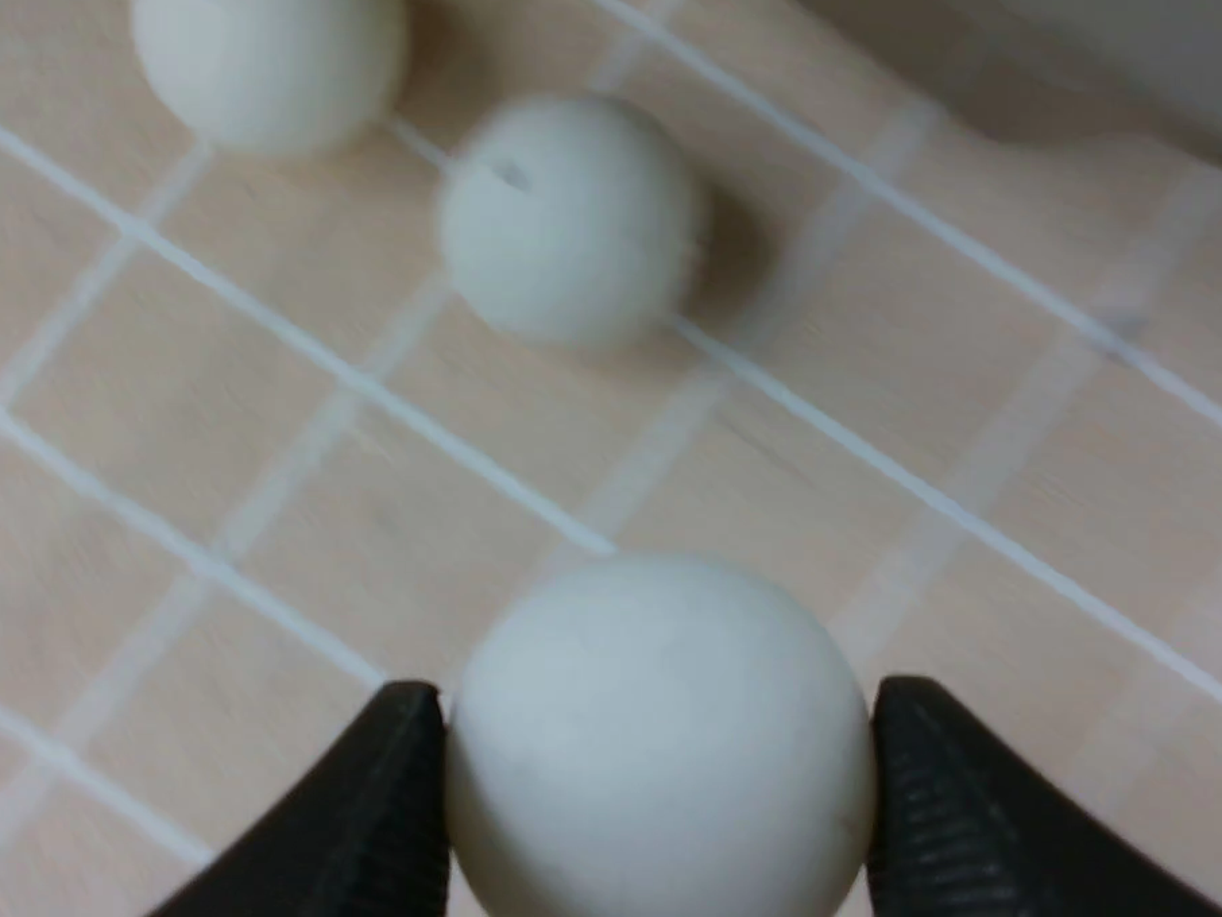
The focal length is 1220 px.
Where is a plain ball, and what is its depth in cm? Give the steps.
Pixel: (662, 753)
Endpoints: (448, 736), (870, 736)
Apparent span = 870 - 448 = 422 px
Physical span ≈ 3.7 cm
Distance = focal length × physical span / apparent span = 1220 × 3.7 / 422 = 10.7 cm
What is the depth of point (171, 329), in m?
0.202
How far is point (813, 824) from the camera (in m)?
0.102
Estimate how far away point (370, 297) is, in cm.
20.3
